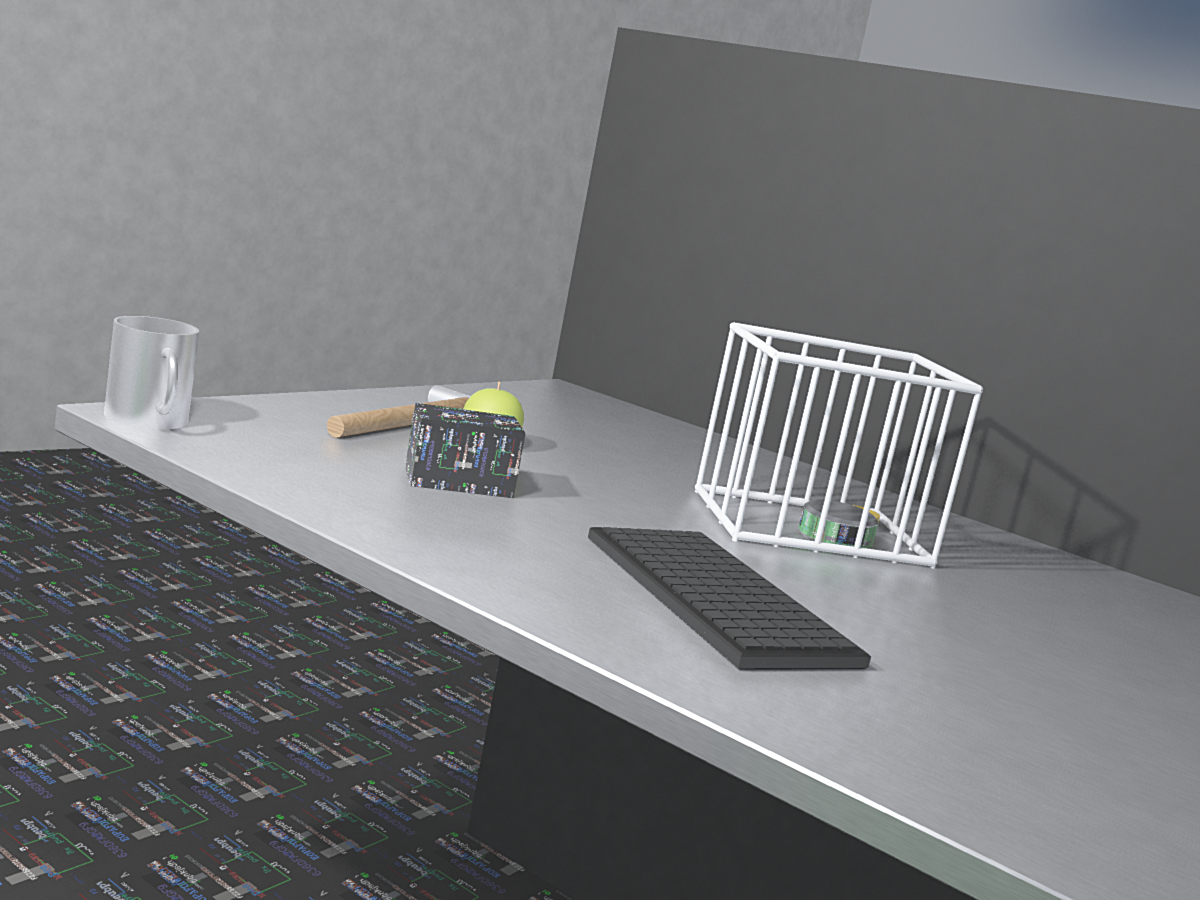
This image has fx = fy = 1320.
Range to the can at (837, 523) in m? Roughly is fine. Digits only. 1.4
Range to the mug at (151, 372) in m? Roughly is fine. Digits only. 1.4
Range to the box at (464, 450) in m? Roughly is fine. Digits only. 1.4
